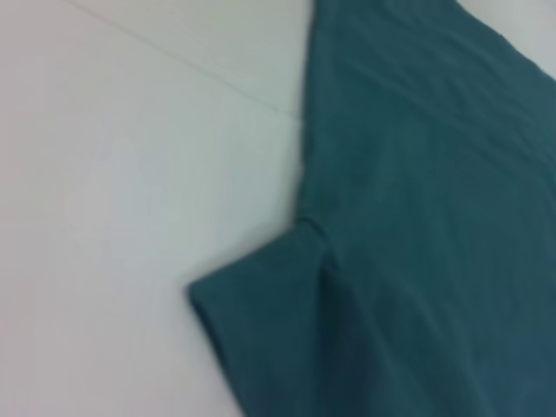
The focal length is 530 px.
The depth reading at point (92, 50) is 10 in.
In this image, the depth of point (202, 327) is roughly 8 in.
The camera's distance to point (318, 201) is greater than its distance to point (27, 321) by 4 in.
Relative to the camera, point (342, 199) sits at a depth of 12 in.
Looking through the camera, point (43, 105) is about 9 in away.
